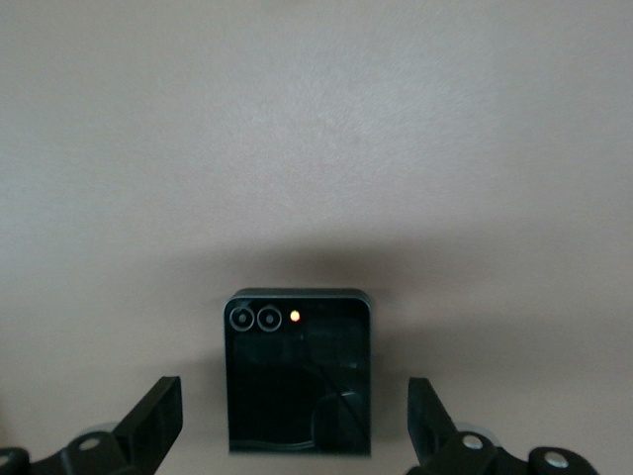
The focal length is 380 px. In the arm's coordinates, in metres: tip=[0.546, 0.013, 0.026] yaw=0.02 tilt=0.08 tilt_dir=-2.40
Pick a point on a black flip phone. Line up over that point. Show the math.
Black flip phone: pixel (298, 381)
Where the gripper would land: (297, 377)
Offset right in the image ≈ 0.000 m
Offset up in the image ≈ -0.002 m
Image right, in the arm's axes = (cos(yaw), sin(yaw)) = (cos(0.02), sin(0.02)) = (1.000, 0.020)
Image up, in the arm's axes = (-sin(yaw), cos(yaw)) = (-0.020, 1.000)
Move = offset right × image right + offset up × image up = 0.000 × (1.000, 0.020) + (-0.002) × (-0.020, 1.000) = (0.000, -0.002) m
New position = tip + move = (0.546, 0.013) + (0.000, -0.002) = (0.546, 0.011) m
Length of the move = √(0.000² + (-0.002)²) = 0.002 m
Lined up before moving (within 0.02 m)? 0.002 < 0.02, so yes
